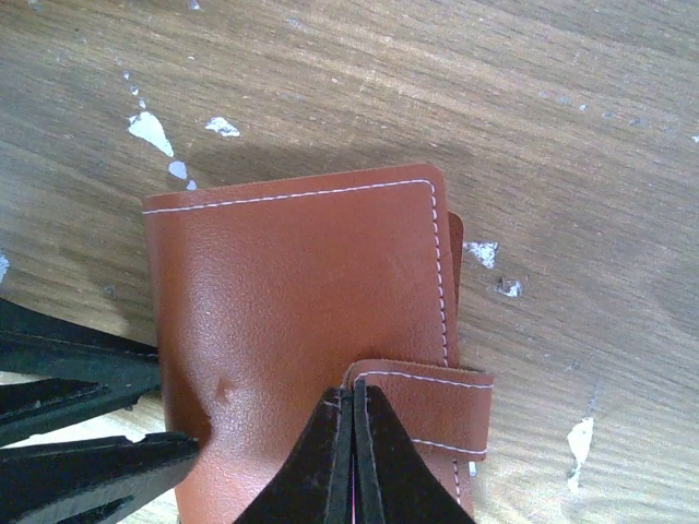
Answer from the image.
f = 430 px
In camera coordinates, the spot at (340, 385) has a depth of 98 mm.
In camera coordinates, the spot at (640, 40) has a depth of 101 mm.
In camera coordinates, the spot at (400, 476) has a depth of 57 mm.
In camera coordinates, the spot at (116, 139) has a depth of 111 mm.
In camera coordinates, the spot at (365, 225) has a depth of 96 mm.
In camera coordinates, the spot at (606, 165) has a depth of 106 mm.
